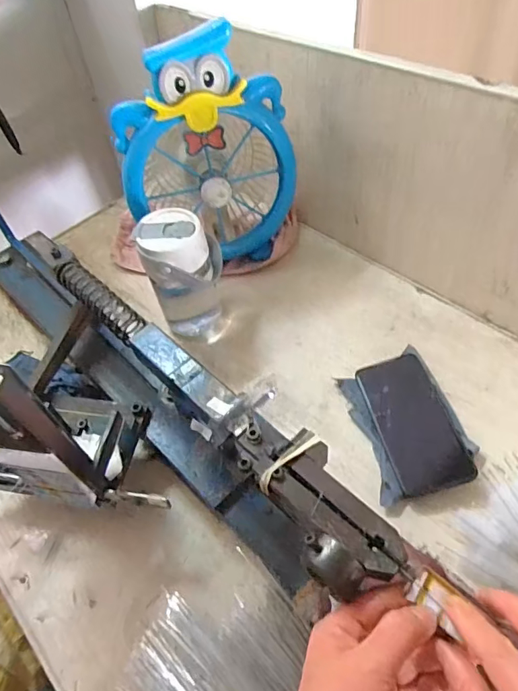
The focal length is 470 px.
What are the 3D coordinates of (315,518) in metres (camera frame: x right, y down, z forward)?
(0.039, 0.118, 0.320)

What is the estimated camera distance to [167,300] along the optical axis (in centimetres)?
61.0

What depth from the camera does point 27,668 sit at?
507mm

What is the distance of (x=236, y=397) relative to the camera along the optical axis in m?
0.388

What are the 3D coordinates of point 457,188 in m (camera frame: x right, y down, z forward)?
(0.228, -0.180, 0.538)

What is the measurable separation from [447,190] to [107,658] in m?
0.598

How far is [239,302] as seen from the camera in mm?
657

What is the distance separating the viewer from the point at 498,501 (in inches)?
17.34

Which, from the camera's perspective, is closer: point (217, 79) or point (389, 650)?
point (389, 650)

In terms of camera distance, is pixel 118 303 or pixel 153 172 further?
pixel 153 172

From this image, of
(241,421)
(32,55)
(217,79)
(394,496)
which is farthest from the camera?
(32,55)

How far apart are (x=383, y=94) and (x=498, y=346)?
13.05 inches

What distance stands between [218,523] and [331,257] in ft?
1.380

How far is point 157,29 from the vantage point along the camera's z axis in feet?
2.428

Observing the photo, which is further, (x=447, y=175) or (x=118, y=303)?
(x=447, y=175)

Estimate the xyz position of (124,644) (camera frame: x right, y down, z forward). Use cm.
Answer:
(-12.2, 27.2, 42.6)

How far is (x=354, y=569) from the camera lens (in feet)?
0.988

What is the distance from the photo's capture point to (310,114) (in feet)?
2.043

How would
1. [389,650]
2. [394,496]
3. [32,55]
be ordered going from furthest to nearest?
[32,55]
[394,496]
[389,650]

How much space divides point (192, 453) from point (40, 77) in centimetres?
93.1

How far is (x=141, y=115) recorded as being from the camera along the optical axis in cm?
55.7

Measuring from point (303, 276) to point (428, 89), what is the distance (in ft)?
0.935

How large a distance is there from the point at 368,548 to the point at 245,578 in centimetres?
18.5
